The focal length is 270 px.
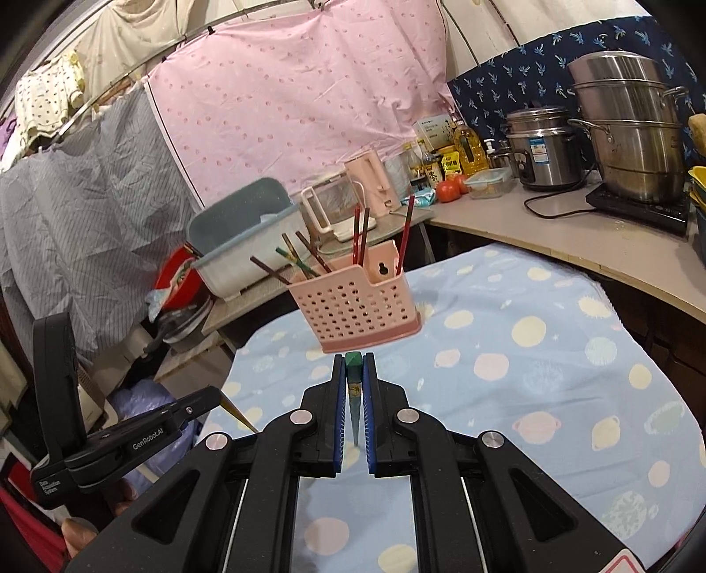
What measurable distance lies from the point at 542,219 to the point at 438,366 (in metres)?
0.463

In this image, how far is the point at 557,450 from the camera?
177mm

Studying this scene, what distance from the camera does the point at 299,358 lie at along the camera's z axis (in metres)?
0.509

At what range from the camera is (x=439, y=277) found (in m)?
0.575

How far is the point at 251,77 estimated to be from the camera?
0.779 metres

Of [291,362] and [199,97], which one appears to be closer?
[291,362]

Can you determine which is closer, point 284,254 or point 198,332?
point 284,254

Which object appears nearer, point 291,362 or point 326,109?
point 291,362

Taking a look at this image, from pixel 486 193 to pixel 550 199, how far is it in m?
0.228

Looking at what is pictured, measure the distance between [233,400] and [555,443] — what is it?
516mm

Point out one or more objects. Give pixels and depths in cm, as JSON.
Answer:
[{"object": "green chopstick", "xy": [353, 359], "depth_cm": 11.8}]

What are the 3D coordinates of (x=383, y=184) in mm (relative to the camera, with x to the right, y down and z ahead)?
(98, -389, 891)

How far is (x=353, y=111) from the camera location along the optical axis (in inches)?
38.34

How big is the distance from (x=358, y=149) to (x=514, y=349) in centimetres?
103.2

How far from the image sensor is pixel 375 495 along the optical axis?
228 mm

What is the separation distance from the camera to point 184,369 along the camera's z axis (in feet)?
2.655

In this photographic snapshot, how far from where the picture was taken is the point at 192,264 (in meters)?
0.764

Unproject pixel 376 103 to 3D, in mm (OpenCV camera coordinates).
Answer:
(96, -867, 1002)
